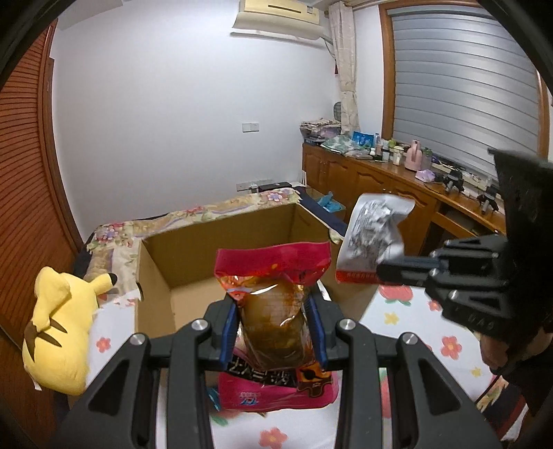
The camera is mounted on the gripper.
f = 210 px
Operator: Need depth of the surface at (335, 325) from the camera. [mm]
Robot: 79mm from the camera.
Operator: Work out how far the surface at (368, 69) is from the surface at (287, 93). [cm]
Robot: Roughly 86.9cm in a straight line.
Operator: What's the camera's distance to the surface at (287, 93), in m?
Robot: The depth is 1.818m.
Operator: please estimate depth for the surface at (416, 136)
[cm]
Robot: Around 138.4cm.
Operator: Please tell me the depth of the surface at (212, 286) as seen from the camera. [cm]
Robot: Close to 39.1cm.
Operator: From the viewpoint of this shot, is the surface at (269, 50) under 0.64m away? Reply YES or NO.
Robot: NO
